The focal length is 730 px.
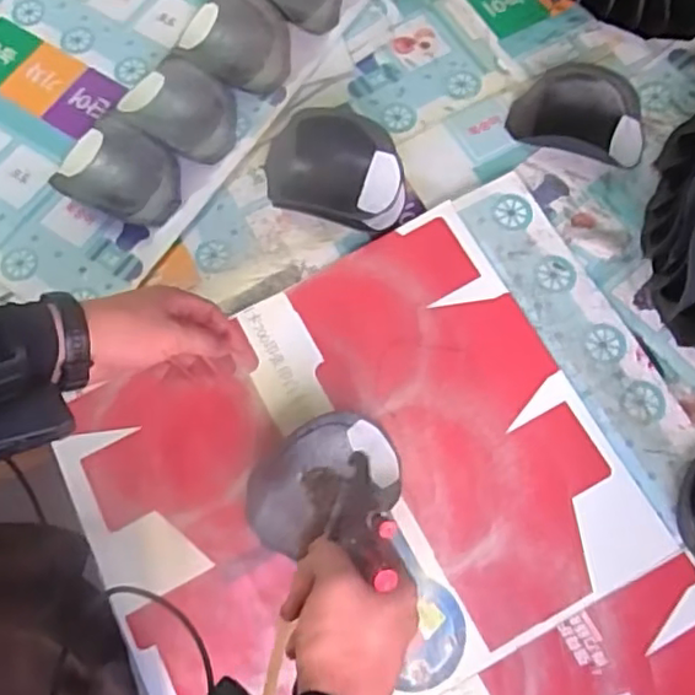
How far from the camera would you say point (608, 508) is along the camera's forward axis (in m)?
0.66

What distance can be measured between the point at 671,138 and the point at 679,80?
0.10 metres

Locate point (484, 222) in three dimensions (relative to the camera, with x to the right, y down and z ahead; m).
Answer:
(0.144, -0.131, 0.763)

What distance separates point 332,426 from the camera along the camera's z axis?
65.7 cm

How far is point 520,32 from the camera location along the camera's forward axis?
86.8cm

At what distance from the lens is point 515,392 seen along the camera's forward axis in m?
0.70

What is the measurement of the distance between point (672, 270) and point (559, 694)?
15.60 inches

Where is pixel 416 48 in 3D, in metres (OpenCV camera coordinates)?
(0.084, -0.360, 0.875)

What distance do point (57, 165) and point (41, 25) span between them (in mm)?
223

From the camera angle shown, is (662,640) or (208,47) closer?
(662,640)

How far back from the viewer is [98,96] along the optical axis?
33.65 inches

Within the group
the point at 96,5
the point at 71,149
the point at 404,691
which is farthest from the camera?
the point at 96,5

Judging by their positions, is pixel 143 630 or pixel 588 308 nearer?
pixel 143 630

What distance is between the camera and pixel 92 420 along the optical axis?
710mm

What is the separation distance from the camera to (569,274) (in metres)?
0.73

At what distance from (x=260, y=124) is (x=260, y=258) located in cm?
17.9

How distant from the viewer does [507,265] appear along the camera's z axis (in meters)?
0.75

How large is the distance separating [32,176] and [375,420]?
0.48 metres

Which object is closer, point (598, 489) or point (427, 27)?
point (598, 489)

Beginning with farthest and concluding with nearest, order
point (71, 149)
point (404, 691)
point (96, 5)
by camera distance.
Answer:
point (96, 5)
point (71, 149)
point (404, 691)

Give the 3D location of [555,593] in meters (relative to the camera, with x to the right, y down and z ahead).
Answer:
(0.183, 0.217, 0.639)

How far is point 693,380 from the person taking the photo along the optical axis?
0.70 meters

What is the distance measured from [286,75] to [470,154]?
0.781ft
